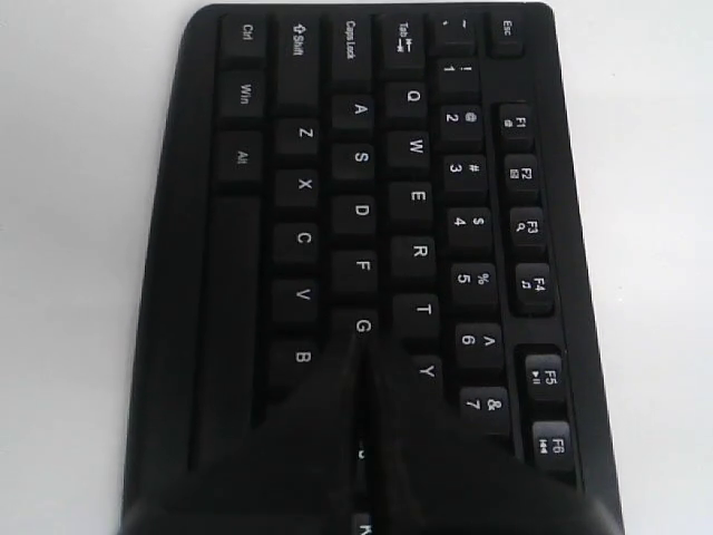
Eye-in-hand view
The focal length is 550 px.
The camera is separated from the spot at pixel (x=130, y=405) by 17.2 cm.
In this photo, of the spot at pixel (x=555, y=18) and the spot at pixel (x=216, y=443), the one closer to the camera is the spot at pixel (x=216, y=443).
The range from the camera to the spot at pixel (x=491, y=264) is 17.6 cm.
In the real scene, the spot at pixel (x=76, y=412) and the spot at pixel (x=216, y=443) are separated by 5.3 cm, point to point.
